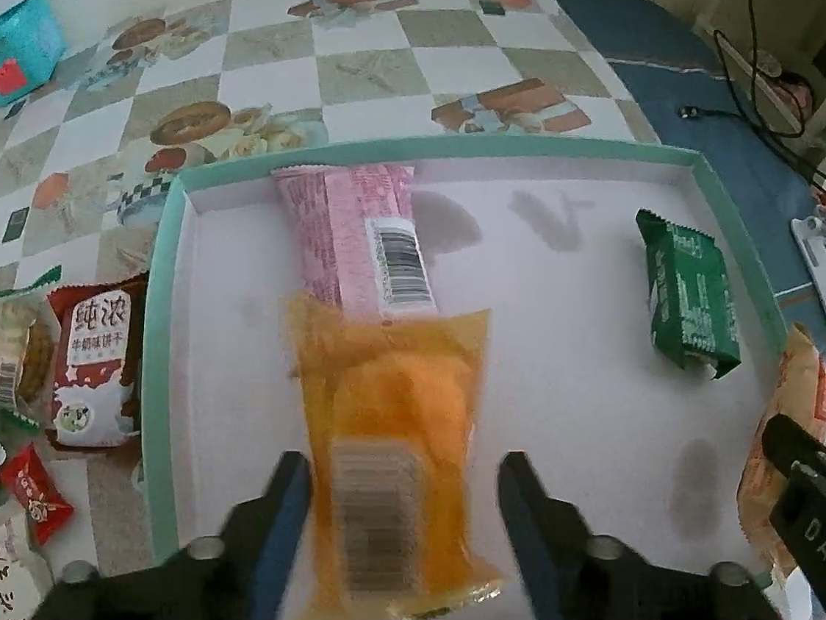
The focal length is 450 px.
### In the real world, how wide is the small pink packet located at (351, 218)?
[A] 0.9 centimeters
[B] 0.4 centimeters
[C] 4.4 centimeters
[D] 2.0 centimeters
C

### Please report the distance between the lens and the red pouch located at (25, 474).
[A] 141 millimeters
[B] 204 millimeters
A

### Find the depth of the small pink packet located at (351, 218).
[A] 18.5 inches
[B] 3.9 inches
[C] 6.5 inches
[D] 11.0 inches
C

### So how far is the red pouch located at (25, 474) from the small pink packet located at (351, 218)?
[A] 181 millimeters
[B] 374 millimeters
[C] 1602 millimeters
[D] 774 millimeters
A

